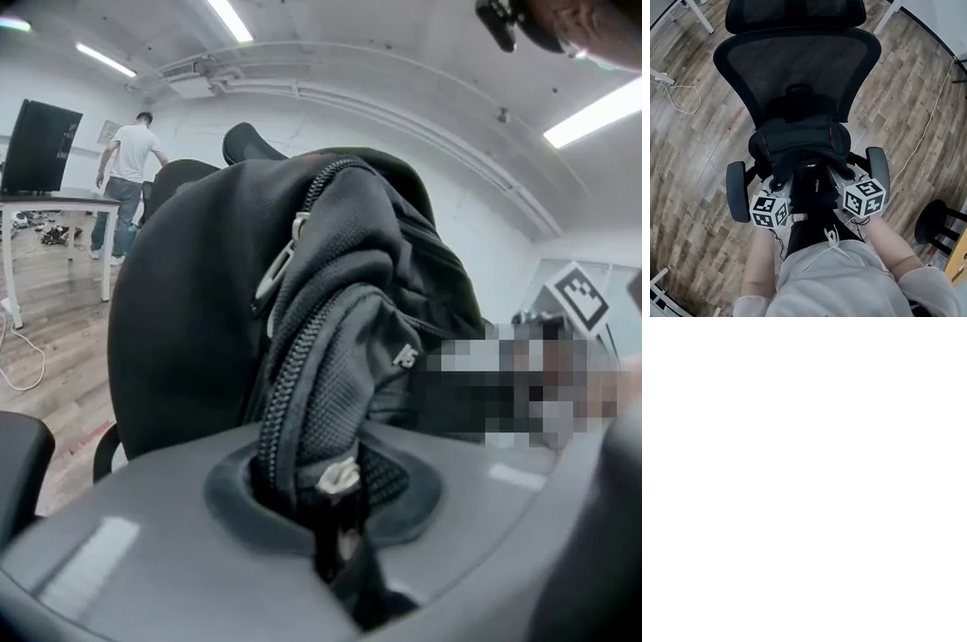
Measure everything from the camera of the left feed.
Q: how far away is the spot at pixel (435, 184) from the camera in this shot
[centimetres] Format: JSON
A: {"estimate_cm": 210.7}
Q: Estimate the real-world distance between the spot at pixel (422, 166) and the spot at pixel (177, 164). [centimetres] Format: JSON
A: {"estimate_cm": 313.4}
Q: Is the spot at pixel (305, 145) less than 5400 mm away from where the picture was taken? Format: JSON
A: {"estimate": true}
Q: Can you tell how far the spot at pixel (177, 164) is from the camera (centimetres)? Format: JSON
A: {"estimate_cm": 23.5}
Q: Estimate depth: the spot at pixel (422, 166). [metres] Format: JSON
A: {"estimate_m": 2.068}
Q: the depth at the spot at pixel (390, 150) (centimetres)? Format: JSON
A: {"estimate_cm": 206.2}
